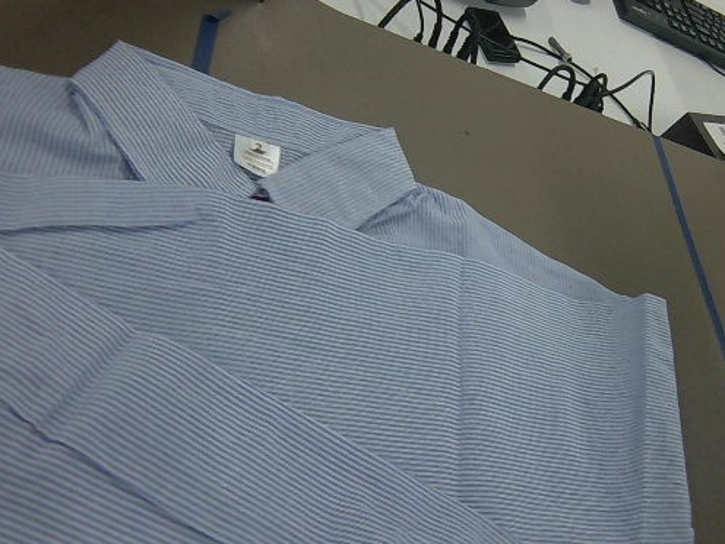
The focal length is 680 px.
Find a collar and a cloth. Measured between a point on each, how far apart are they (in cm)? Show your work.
Collar: at (157, 106), depth ≈ 35.9 cm
Cloth: at (518, 398), depth ≈ 38.4 cm
Offset across the image ≈ 25.1 cm
Depth offset = 38.4 − 35.9 = 2.5 cm
Distance = √(offset across the image² + depth offset²) = √(25.1² + 2.5²) = 25.2 cm
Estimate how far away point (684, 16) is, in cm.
108.2
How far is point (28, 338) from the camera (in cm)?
27.1
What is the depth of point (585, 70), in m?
0.85
